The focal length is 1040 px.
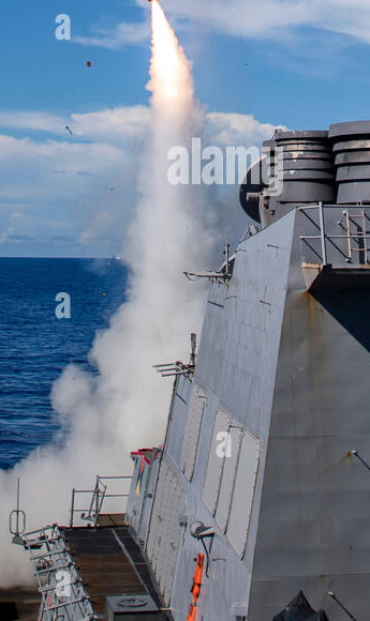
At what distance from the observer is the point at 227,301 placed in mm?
21614

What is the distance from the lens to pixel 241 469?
57.7 feet

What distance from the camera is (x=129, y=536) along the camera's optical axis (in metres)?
30.1

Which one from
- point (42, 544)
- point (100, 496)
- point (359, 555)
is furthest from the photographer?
point (100, 496)

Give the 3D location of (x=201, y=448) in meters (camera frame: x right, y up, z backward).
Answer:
(0.35, -2.84, -21.88)

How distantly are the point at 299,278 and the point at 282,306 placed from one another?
0.53 meters

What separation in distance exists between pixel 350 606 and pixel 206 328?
9.85 meters

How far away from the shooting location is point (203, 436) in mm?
21982

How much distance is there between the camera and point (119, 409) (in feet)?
182

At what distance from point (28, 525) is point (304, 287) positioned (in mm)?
28213

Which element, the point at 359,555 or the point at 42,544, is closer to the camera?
the point at 359,555

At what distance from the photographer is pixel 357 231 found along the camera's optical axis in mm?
16529

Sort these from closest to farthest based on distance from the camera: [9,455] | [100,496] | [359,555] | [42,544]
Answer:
1. [359,555]
2. [42,544]
3. [100,496]
4. [9,455]

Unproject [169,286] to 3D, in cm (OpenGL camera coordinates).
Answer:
(-85, 143, -6063)

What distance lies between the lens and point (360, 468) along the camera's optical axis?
16.2 metres

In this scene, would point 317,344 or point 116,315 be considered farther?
point 116,315

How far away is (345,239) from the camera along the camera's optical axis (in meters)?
16.3

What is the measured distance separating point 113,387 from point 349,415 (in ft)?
142

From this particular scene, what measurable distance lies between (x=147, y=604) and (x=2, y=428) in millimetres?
45619

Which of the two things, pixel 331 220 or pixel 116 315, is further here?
pixel 116 315

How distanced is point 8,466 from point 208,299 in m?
34.2

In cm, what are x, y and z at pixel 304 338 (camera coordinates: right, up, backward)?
(188, -44, -1640)

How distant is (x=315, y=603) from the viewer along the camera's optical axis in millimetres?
15884
